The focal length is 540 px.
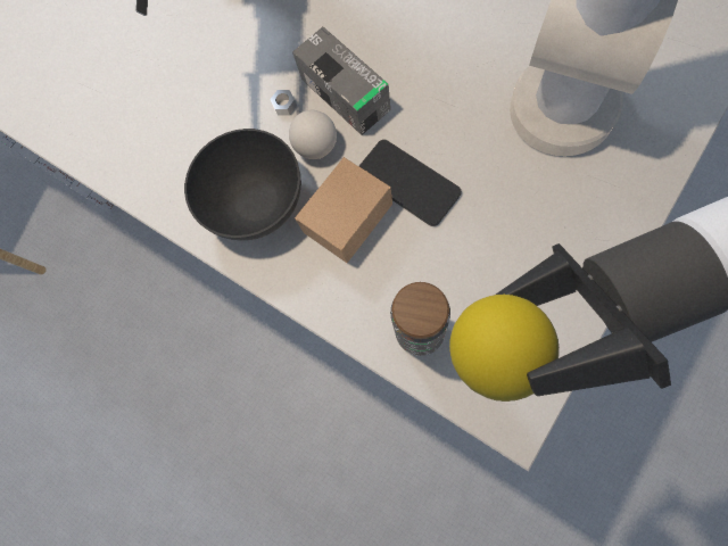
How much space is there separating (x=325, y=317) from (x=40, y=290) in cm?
135.7

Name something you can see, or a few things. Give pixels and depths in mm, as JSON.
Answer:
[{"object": "nut", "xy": [281, 97], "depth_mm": 799}, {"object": "box", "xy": [345, 209], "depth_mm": 687}, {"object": "ball", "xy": [502, 346], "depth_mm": 307}]

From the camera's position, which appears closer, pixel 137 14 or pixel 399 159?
pixel 399 159

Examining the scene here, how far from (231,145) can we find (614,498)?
1.274 metres

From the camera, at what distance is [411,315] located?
21.83 inches

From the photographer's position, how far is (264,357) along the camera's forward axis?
1.548m

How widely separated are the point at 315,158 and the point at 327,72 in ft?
0.386

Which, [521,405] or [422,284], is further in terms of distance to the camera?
[521,405]

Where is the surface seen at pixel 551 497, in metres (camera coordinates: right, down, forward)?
(0.481, 0.577, 1.379)

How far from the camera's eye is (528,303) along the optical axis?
327 millimetres

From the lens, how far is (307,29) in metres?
0.837

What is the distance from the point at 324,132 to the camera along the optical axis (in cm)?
72.2

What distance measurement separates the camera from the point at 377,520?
4.609 feet

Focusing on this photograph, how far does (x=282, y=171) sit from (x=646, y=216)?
49.4 cm

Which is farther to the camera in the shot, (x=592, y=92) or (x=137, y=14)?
(x=137, y=14)

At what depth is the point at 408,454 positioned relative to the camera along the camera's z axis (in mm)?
1440

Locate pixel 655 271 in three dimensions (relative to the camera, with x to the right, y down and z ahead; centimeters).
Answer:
(16.4, -0.1, 30.2)

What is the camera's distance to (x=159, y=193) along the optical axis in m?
0.786
